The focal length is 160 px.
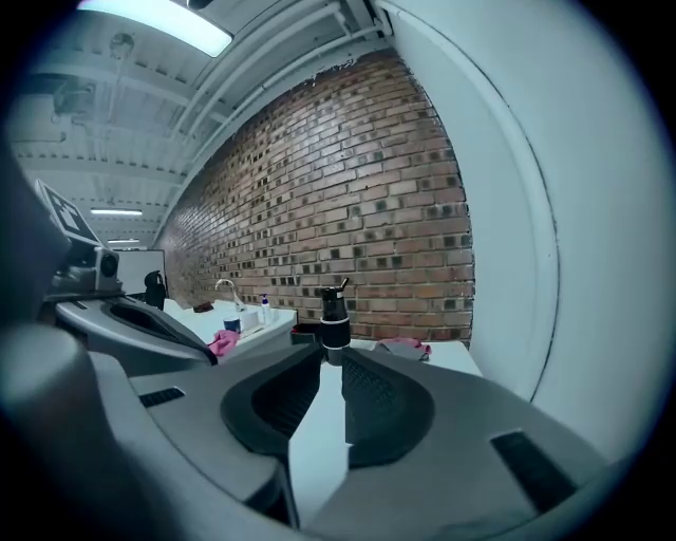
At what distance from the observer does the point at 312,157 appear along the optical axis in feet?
2.525

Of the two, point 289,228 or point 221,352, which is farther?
point 289,228

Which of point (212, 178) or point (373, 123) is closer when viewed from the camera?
point (373, 123)

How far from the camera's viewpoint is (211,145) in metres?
1.252

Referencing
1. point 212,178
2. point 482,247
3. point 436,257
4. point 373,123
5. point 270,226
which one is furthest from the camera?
point 212,178

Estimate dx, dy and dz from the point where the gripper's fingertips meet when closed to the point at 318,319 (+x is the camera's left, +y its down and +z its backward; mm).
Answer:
(83, 209, -709)

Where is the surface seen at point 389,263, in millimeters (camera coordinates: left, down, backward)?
(-222, -25, -643)

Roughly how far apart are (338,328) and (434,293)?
40.5cm

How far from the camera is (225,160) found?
119.7cm

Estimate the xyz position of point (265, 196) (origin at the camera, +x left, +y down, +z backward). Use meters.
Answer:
(0.453, -0.479, -0.937)

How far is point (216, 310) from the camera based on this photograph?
1147 mm

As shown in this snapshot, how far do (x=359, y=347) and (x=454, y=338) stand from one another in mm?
397

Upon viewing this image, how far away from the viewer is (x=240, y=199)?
1.071 m

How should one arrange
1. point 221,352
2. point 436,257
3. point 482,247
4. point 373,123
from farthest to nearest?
point 373,123 > point 436,257 > point 221,352 > point 482,247

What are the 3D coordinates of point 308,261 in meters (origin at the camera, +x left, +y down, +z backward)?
(0.137, -0.042, -0.817)

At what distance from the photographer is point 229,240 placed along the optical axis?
115.8cm

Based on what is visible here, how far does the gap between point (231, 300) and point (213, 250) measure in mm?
533

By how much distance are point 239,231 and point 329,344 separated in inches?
42.27

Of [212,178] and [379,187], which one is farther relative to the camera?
[212,178]

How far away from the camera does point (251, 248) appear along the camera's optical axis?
102.2 cm

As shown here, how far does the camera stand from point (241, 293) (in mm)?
1120

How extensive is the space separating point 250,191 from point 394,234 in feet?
3.356

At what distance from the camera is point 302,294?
0.851 meters

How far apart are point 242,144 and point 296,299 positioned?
141.5 centimetres

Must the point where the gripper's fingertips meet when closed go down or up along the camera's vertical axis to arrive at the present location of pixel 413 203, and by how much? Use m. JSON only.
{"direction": "up", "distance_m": 0.320}

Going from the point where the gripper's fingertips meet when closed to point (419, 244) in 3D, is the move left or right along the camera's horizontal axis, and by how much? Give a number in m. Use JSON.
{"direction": "right", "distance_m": 0.340}

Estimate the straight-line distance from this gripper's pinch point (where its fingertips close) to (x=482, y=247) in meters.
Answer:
0.596
